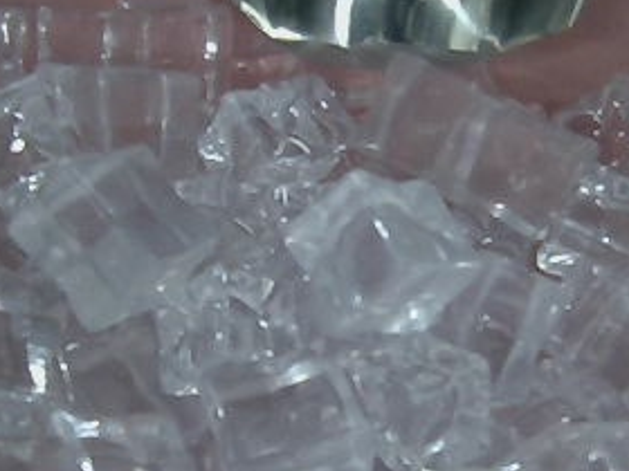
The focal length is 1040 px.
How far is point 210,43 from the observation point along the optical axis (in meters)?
0.229

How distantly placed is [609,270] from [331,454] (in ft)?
0.225

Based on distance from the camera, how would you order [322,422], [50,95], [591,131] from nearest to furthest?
[322,422]
[50,95]
[591,131]

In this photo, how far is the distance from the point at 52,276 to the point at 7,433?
32 millimetres

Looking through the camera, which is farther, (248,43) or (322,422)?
(248,43)

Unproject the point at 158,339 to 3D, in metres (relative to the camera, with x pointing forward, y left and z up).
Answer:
(0.176, 0.026, -0.018)

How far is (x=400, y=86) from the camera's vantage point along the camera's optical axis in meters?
0.219

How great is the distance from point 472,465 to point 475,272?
0.123 feet

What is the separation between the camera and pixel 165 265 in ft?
0.598

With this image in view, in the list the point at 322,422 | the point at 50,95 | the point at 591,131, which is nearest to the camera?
the point at 322,422

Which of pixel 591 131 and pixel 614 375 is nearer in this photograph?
pixel 614 375

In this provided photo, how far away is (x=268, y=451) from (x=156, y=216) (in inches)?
1.88

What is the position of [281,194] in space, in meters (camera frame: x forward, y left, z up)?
(0.195, 0.006, 0.008)

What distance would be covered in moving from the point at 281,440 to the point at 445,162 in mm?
73

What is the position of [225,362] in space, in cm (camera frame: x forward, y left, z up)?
(17.4, 1.5, -2.1)

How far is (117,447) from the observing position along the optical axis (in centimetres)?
15.7

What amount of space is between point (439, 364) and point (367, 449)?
0.068 ft

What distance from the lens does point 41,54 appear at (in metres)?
0.212

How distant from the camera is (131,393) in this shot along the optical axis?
6.69 inches

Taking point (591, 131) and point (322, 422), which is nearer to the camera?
point (322, 422)

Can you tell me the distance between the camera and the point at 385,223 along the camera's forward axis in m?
0.183

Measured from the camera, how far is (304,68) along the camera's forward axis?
231mm

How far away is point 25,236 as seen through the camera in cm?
17.9
